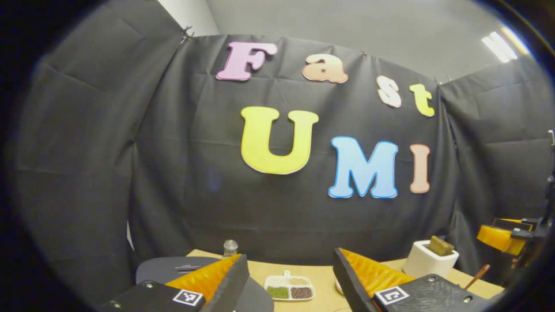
Tell me how far into the scene point (412, 126) sits, measured from the camera. No need to be exact. Reply in plain English.
=> In camera coordinates, point (412, 126) has a depth of 87 cm.
Quick one: depth of point (267, 286)? No need to be exact. Reply in plain English.
=> Measured from the camera, point (267, 286) is 52 cm away.
Check if point (144, 121) is closer to camera than point (386, 70).
=> yes
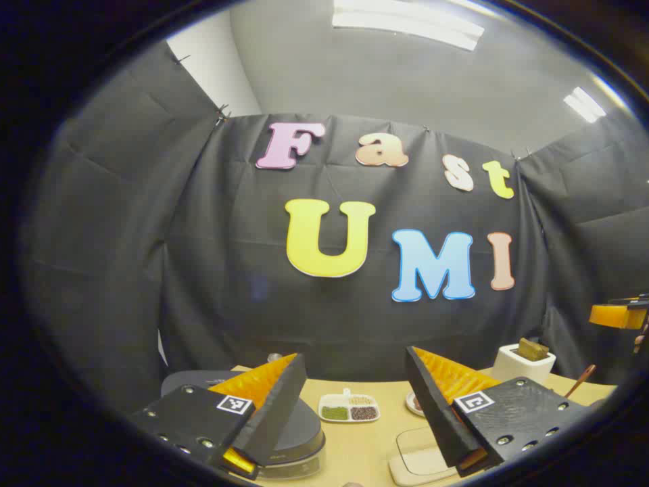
Tell me how far into the scene point (389, 132) sits, measured from the camera. No need to be exact. Reply in plain English.
=> In camera coordinates, point (389, 132) has a depth of 102 cm.
Quick one: depth of point (324, 396)? No need to be exact. Reply in plain English.
=> Measured from the camera, point (324, 396) is 56 cm away.
Check if point (278, 142) is closer to camera than point (374, 338).
=> no
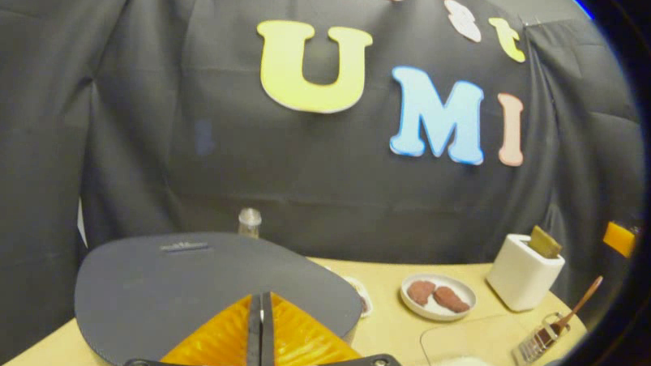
Tell me how far into the scene point (217, 186) sits, measured from the camera. No need to be exact. Reply in plain English.
=> In camera coordinates, point (217, 186) has a depth of 73 cm.
Quick one: depth of point (208, 90)? No need to be exact. Reply in plain English.
=> Measured from the camera, point (208, 90) is 67 cm away.
